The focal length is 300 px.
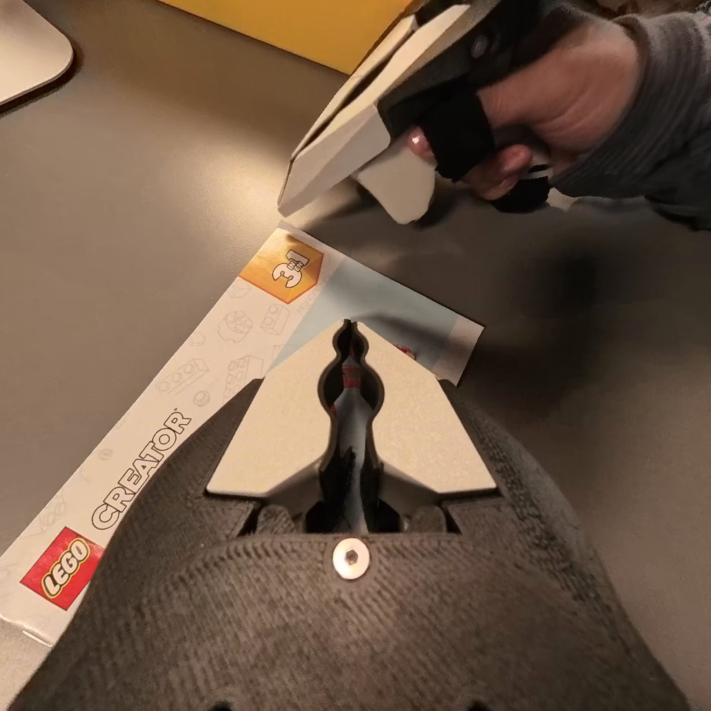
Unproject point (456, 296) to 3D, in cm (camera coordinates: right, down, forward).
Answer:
(5.7, -3.3, 16.8)

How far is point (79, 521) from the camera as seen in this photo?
119 millimetres

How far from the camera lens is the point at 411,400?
89 mm

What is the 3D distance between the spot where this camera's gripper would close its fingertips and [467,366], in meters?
0.063

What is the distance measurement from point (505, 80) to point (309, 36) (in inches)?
6.17

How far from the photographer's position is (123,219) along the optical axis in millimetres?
160

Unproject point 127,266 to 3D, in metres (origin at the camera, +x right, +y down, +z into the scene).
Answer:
(-0.116, -0.045, 0.152)

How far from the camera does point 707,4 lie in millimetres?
304

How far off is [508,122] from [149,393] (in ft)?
0.647

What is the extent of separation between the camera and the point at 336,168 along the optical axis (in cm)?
13.1

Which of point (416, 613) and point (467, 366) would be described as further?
point (467, 366)

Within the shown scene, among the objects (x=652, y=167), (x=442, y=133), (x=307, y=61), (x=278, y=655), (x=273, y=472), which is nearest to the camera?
(x=278, y=655)

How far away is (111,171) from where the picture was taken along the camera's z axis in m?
0.168

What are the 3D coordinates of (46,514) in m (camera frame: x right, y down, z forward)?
(-0.122, 0.063, 0.118)

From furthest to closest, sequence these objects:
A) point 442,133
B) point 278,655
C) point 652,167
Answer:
point 652,167
point 442,133
point 278,655

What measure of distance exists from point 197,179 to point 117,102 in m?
0.077

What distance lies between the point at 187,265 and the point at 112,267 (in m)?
0.036

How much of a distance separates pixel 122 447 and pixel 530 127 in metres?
0.233

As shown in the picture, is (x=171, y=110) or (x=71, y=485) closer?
(x=71, y=485)

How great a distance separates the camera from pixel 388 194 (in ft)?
0.485

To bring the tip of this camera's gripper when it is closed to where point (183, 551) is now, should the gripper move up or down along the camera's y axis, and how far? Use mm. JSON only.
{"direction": "down", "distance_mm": 51}

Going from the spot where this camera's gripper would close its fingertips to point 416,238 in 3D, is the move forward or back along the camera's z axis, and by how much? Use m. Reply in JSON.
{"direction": "forward", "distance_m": 0.025}

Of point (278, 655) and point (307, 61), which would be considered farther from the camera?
point (307, 61)

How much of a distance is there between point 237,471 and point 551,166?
210 millimetres

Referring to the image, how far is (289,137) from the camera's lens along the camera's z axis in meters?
0.189

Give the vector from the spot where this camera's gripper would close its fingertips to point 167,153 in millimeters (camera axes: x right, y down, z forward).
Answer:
(-111, -104, 23)

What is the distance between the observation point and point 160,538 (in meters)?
0.056
